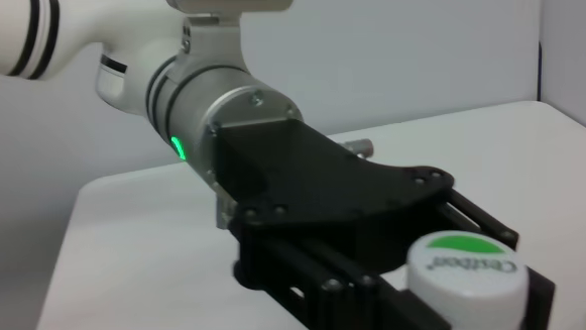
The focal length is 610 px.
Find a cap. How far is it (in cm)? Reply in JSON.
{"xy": [467, 269], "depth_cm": 15.2}
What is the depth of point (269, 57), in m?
0.75
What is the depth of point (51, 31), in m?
0.38
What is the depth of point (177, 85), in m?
0.29
